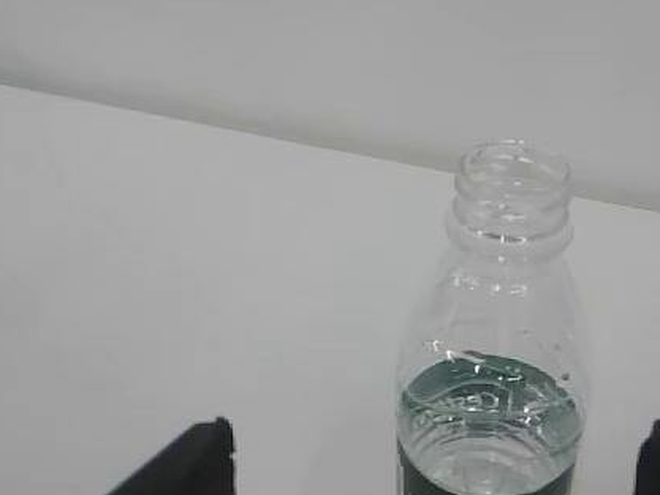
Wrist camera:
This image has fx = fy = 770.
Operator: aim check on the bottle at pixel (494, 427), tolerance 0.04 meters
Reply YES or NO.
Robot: NO
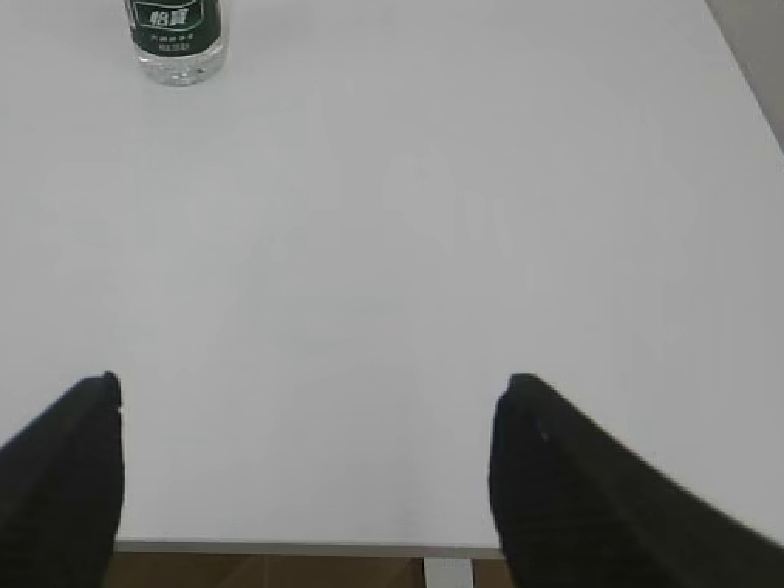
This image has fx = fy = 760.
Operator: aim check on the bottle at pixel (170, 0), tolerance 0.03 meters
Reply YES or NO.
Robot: NO
